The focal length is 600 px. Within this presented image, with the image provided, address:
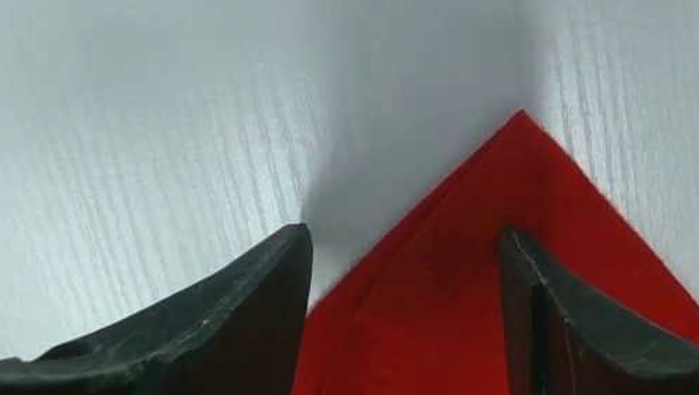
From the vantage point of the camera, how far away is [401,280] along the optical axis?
0.156 meters

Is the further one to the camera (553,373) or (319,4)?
(319,4)

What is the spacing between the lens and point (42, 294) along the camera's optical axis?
17.3 centimetres

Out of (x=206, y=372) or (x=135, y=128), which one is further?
(x=135, y=128)

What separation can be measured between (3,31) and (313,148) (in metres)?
0.079

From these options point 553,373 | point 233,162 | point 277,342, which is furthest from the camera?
point 233,162

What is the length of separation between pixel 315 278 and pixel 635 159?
3.39 inches

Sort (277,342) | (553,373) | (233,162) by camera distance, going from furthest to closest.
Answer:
(233,162)
(277,342)
(553,373)

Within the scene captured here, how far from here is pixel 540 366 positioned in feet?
0.314

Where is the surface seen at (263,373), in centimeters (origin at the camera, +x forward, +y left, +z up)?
(12.1, 1.6, -3.4)

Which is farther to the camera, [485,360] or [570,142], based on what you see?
[485,360]

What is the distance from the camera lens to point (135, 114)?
153 millimetres

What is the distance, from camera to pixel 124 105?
152mm

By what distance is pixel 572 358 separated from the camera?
0.074 metres

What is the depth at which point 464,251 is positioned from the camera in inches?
5.93

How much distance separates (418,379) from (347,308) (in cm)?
2.8

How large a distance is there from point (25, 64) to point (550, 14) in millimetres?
126

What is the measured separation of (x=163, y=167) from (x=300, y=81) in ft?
0.137

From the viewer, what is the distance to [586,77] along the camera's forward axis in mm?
133

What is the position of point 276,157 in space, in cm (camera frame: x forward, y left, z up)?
(15.1, 1.7, 1.0)

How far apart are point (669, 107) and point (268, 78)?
0.313 ft

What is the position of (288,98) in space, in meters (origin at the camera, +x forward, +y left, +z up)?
(0.145, 0.014, 0.024)

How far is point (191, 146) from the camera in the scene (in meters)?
0.153
